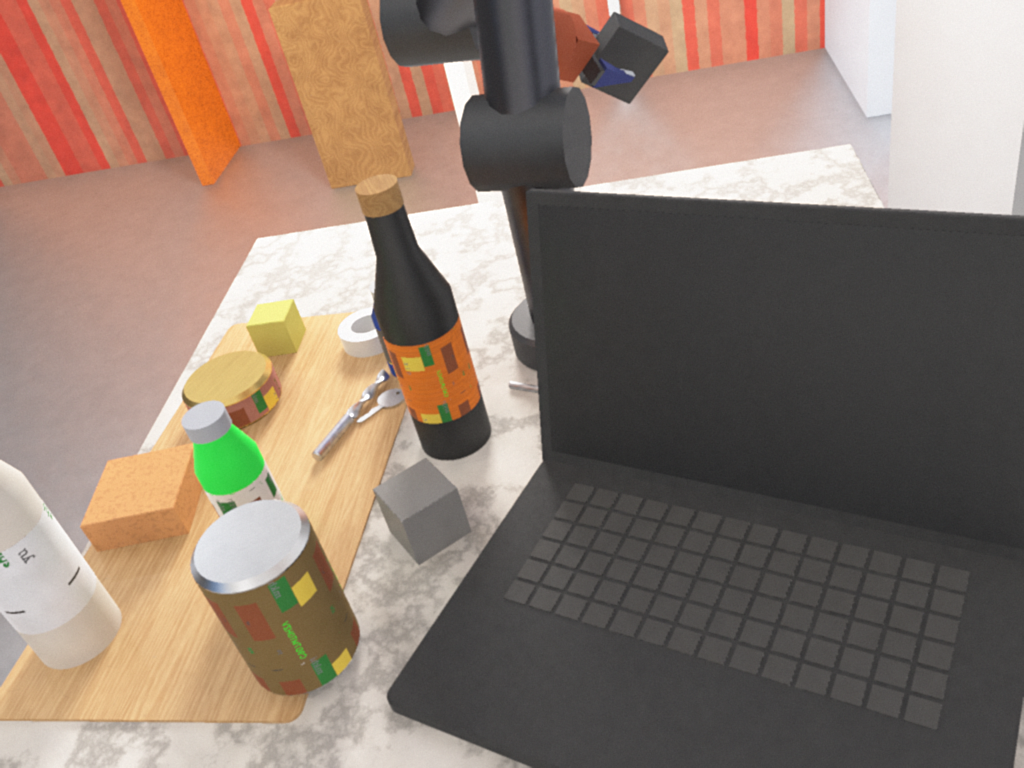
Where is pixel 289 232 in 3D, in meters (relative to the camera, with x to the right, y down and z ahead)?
(-0.790, -0.538, 3.315)

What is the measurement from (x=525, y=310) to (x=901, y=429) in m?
0.37

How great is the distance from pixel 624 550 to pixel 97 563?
42.0cm

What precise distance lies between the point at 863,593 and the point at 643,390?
19.0 cm

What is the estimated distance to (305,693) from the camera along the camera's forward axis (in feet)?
1.94

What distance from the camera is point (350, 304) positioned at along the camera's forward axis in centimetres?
98.3

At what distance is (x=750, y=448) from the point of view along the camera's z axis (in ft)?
2.03

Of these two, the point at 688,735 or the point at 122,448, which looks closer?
the point at 688,735

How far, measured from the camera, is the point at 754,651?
543 mm

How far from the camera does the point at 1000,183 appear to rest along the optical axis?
1682mm

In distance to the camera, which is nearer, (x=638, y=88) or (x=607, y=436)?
(x=607, y=436)

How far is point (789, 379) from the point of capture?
1.922ft

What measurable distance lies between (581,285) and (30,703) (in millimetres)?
473

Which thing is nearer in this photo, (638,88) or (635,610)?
(635,610)

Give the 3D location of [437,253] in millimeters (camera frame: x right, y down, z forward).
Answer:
(-82, -144, 1032)

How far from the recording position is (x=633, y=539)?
0.63m

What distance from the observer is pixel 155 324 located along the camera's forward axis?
297.9 centimetres

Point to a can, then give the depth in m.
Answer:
(277, 596), 0.542 m
